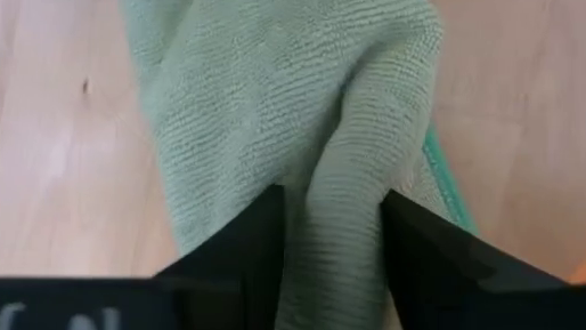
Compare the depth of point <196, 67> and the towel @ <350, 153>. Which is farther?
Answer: point <196, 67>
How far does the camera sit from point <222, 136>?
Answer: 12.2 centimeters
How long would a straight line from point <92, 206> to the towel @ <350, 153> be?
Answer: 14.8 centimeters
